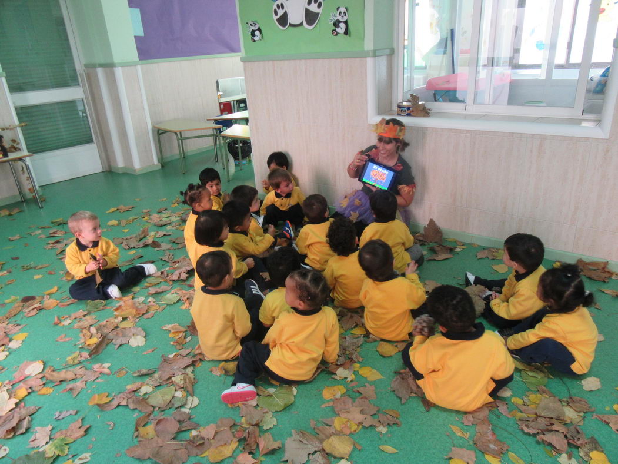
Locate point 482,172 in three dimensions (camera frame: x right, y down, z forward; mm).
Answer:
(1557, -530, 3889)

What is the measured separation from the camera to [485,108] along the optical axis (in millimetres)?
4102

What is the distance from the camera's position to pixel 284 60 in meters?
4.73

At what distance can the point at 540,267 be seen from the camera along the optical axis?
9.08ft

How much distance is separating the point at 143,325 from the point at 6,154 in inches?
154

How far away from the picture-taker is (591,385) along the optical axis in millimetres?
2461

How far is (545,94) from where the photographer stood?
4.17 meters

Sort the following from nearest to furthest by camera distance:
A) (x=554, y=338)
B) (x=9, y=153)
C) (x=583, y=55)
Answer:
(x=554, y=338), (x=583, y=55), (x=9, y=153)

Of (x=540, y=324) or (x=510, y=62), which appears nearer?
(x=540, y=324)

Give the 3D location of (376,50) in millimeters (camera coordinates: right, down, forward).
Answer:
(631, -1702, 4078)

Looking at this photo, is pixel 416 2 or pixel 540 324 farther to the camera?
pixel 416 2

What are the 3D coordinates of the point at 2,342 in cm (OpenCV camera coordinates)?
(-225, 81, 319)

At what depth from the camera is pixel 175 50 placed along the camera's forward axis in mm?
7574

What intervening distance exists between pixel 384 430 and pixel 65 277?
10.7ft

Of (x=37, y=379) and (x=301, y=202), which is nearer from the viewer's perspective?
(x=37, y=379)

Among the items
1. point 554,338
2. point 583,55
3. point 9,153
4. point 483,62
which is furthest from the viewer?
point 9,153

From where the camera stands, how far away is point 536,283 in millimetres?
2660

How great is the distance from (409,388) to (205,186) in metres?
2.75

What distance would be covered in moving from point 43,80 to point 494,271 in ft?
22.1

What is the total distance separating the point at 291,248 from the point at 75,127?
5.72 m

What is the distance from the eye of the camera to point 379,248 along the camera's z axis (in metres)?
2.64

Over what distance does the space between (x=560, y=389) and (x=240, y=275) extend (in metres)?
2.27

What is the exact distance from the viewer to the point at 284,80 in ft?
15.8
